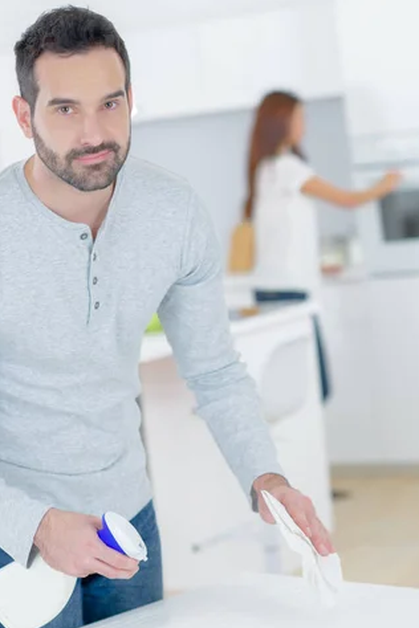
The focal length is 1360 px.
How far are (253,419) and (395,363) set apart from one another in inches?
135

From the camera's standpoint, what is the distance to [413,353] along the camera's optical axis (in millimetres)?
5226

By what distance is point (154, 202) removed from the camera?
1848mm

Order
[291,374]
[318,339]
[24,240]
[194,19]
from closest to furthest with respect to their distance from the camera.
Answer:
[24,240] → [291,374] → [318,339] → [194,19]

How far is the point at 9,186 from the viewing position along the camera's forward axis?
1.77 m

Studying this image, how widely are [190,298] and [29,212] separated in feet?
0.91

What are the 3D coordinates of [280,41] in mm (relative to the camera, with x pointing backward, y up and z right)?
(-5437, 1085, 283)

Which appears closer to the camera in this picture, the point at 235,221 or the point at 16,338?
the point at 16,338

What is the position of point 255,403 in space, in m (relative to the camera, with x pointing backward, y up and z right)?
(-1.93, -0.13, 0.07)

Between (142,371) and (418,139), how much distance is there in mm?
1801

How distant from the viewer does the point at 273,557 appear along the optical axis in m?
3.87

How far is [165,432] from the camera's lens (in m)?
3.92

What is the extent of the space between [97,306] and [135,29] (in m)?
4.08

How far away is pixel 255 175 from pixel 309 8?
2.73 ft

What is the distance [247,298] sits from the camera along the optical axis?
17.0 feet

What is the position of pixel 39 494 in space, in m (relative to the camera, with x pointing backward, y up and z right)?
(-1.81, -0.24, -0.23)

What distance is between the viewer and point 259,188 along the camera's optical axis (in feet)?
16.3

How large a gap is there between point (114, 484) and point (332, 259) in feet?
12.8

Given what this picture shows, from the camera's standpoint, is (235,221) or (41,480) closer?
(41,480)

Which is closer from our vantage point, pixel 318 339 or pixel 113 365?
pixel 113 365

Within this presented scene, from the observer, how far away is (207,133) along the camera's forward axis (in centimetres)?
621

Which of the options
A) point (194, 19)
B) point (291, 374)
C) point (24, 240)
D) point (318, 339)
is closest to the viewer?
point (24, 240)

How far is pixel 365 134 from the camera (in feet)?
17.1
